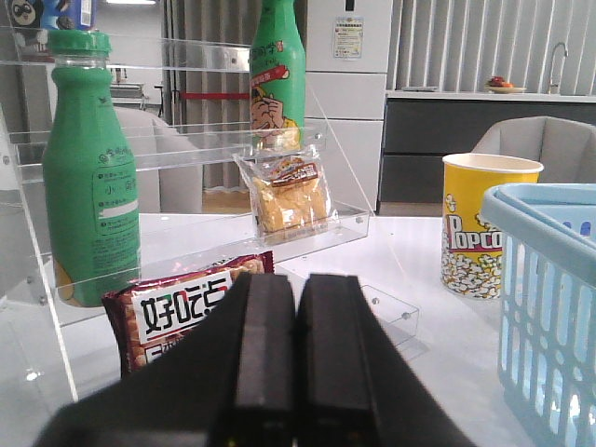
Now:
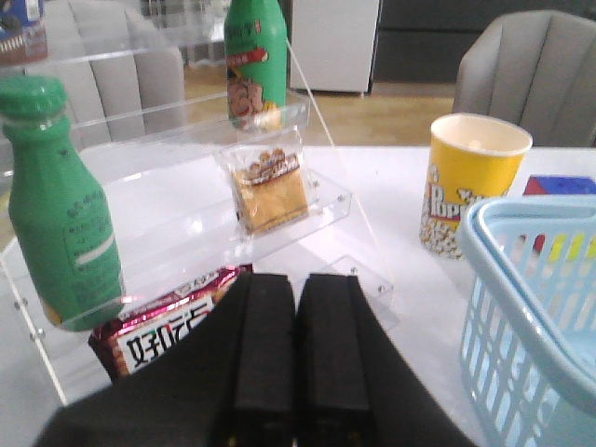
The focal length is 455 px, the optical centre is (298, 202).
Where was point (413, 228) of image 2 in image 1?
[434, 274]
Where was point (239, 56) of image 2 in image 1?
[262, 74]
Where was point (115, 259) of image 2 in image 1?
[137, 231]
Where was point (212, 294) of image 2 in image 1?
[232, 270]
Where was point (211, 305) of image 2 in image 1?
[229, 283]
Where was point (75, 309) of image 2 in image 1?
[90, 273]
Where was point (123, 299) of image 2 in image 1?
[140, 269]
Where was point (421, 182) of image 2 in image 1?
[437, 240]
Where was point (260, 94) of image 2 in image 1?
[280, 110]
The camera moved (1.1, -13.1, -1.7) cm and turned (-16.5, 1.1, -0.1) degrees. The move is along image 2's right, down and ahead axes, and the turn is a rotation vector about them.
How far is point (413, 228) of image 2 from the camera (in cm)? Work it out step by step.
Match in image 1: (434, 274)
Lens distortion: small
Without the rotation = (434, 274) rotated by (16.5, -1.1, 0.1) degrees = (424, 142)
Parallax in y = 142 - 228 = -86 px
Pixels from centre = 142 - 202 = -60 px
Depth = (focal length * move down - pixels from centre * move ahead) / parallax = (455 * (-13.1) - (-60) * (-1.7)) / (-86) = (-5960.5 - 102) / (-86) = -6062.5 / (-86) = 70.5 cm
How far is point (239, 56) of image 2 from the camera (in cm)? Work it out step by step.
Match in image 1: (262, 74)
Lens distortion: small
Without the rotation = (262, 74) rotated by (16.5, -1.1, 0.1) degrees = (248, -85)
Parallax in y = -85 - 56 = -141 px
Pixels from centre = -85 - 202 = -287 px
Depth = (focal length * move down - pixels from centre * move ahead) / parallax = (455 * (-13.1) - (-287) * (-1.7)) / (-141) = (-5960.5 - 487.9) / (-141) = -6448.4 / (-141) = 45.7 cm
